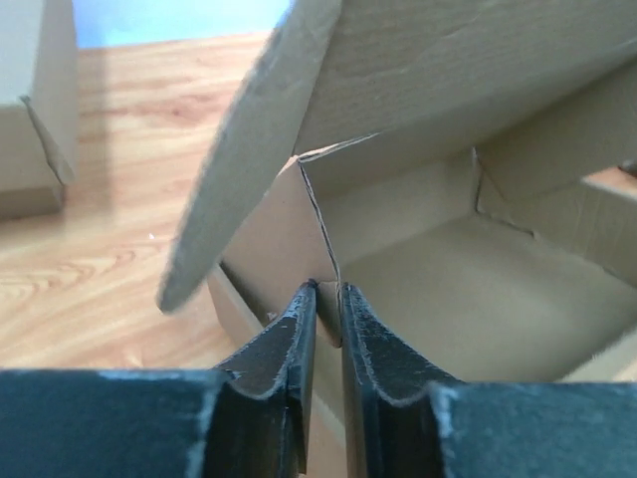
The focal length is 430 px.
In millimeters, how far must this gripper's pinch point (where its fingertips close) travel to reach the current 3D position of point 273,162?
52

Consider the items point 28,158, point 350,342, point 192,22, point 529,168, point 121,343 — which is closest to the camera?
point 350,342

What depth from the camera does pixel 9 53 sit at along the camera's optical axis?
264 millimetres

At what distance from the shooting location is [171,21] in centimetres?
53.6

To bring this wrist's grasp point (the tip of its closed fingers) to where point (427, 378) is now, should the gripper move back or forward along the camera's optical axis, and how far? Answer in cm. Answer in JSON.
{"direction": "back", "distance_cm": 7.5}

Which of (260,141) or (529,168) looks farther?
(529,168)

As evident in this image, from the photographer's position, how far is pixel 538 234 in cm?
33.7

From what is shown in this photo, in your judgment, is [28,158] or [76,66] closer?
[28,158]

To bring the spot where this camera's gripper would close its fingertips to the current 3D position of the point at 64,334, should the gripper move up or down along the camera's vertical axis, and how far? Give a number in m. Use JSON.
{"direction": "down", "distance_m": 0.043}

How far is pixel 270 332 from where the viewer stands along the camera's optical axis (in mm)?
100

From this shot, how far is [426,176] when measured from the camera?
1.087 feet

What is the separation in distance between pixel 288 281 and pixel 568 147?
0.227 meters

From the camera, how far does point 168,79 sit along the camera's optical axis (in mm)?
483

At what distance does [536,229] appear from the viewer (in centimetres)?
33.7

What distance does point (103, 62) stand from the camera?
48.9 cm

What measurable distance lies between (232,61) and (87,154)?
218 millimetres

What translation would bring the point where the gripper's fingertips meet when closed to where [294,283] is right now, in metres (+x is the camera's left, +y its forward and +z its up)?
(0.013, 0.019, 0.002)

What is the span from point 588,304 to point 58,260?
0.380m

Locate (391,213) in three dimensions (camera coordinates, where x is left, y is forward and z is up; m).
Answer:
(-0.056, 0.329, 0.019)

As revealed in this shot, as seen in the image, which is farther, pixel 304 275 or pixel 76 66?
pixel 76 66

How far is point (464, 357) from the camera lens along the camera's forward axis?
0.900ft

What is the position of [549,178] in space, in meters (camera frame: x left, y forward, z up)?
(-0.167, 0.304, 0.044)

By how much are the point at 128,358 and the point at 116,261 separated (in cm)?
8.0

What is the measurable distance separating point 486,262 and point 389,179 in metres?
0.100

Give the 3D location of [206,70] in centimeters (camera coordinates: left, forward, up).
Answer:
(12.9, 50.3, 19.5)

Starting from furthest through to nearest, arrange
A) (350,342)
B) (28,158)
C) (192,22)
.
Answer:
(192,22) > (28,158) > (350,342)

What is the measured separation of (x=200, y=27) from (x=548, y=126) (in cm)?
45.3
